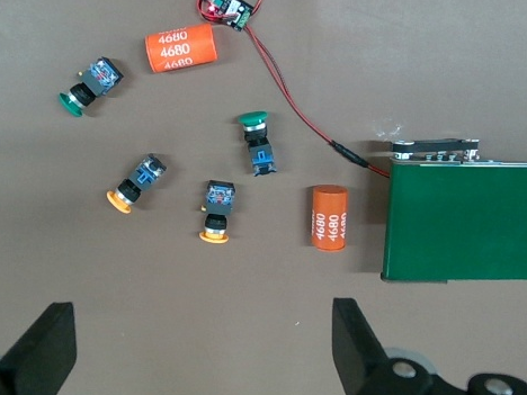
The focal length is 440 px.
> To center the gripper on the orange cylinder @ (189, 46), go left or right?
Left.
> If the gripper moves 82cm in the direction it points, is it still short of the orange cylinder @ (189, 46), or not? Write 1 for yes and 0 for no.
0
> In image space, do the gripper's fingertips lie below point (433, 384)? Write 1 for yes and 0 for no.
0.
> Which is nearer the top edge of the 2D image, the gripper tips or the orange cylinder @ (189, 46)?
The orange cylinder @ (189, 46).
